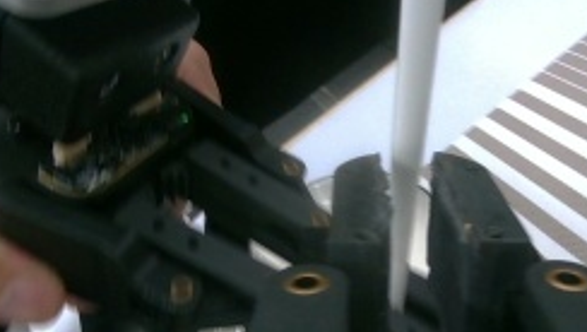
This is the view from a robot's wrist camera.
Report the depth value at pixel (544, 119). Give it in m.
Roughly 0.349 meters from the viewpoint.

What's the length of the vector from pixel (282, 203) to pixel (200, 285) (m)?
Straight line: 0.037 meters.

what is the distance from camera to pixel (556, 107) minus the distance to pixel (200, 285)
Give it in m.
Roughly 0.208 meters.

Checking: how far is pixel (282, 203) from my camera right now (m)?
I'd say 0.164 meters.

How distant is pixel (544, 119) from pixel (501, 261) (m)?
roughly 0.319 meters

